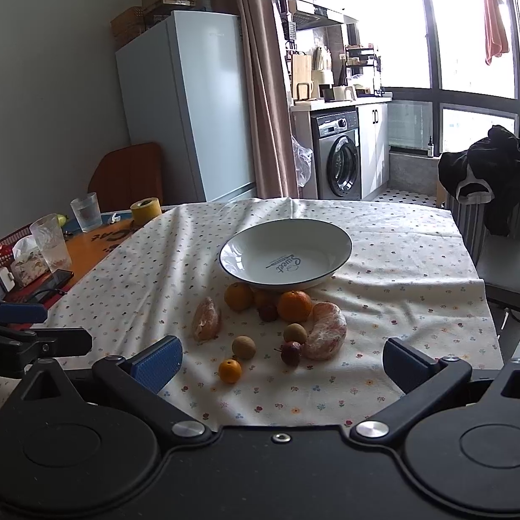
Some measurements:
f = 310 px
**If a gradient fades the image to black at its top edge, which of the yellow tape roll at pixel <147, 209> or the dark fruit at pixel <268, 313> would be dimmed more?**
The yellow tape roll.

**Starting at the dark fruit at pixel <268, 313> in the picture, which horizontal direction leads away from the yellow tape roll at pixel <147, 209>, right or left?**
Right.

**To switch this shot from landscape to portrait, suppose you rotate it a quarter turn to the left, counterclockwise. Would the dark fruit at pixel <268, 313> then sit above or below the yellow tape roll at pixel <147, 209>?**
Above.

**Printing this photo line by line beginning at the top, would the yellow tape roll at pixel <147, 209> start printing later than the small orange fruit at pixel <238, 296>?**
No.

